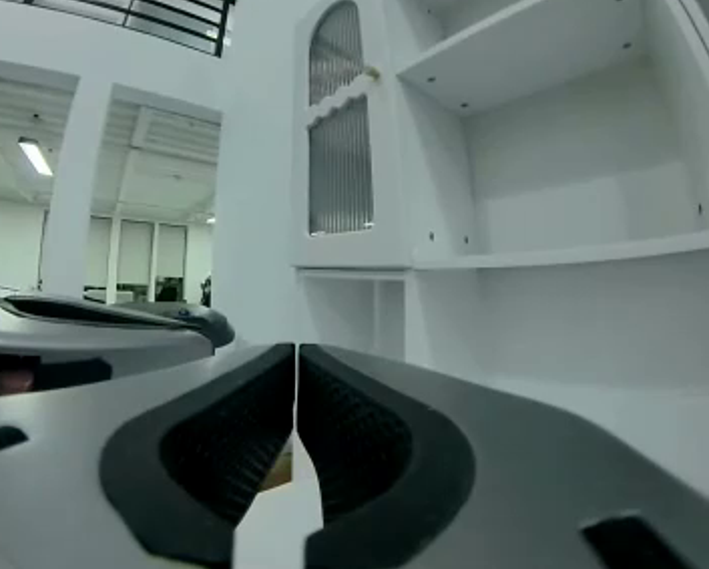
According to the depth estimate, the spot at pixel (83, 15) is 104.8 centimetres from the camera.
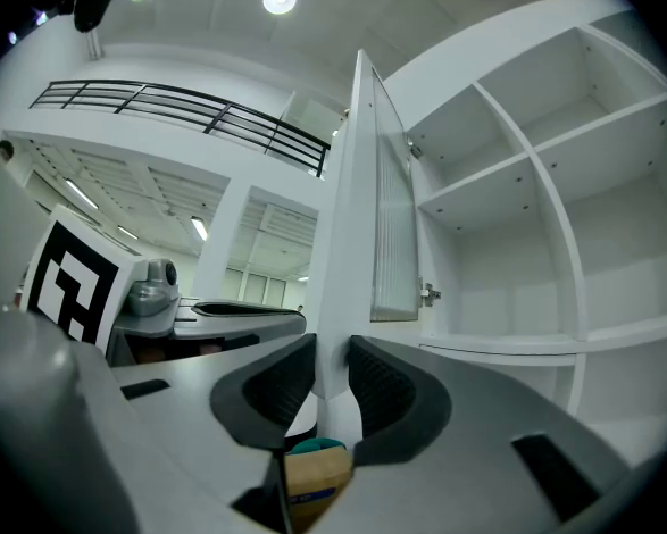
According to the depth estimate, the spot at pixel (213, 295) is 124.1 centimetres from the camera.
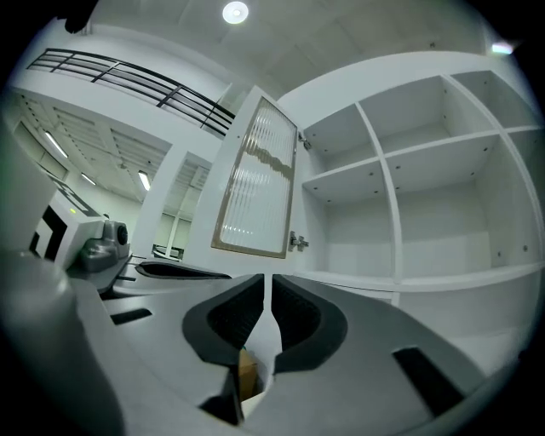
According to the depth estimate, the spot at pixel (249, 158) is 32.8 centimetres from the camera.
